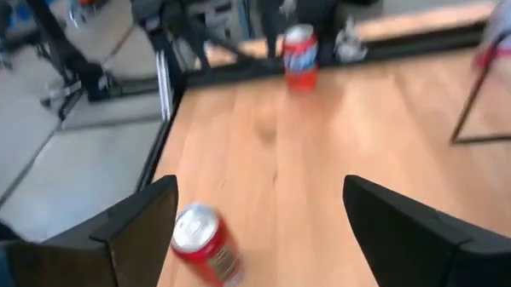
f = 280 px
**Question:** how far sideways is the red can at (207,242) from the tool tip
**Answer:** left by 0.042 m

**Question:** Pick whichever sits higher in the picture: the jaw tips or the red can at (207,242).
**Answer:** the jaw tips

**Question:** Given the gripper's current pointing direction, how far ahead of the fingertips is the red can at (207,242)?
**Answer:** around 0.130 m

